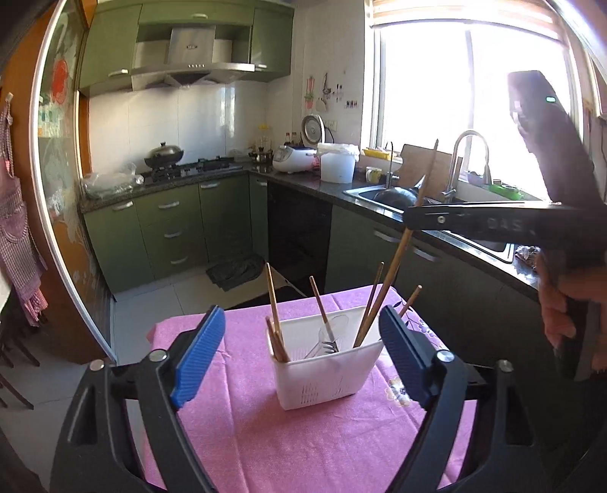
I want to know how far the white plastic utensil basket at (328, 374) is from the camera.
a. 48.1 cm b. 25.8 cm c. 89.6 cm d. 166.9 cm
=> b
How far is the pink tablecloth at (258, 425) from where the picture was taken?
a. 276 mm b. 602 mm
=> a
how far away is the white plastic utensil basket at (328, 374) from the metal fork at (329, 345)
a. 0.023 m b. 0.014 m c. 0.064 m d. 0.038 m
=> d
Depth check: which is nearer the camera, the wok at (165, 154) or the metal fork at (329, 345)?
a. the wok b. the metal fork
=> b
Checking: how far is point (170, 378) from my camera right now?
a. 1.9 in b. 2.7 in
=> b
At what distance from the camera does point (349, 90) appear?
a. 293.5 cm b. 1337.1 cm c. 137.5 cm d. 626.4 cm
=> c
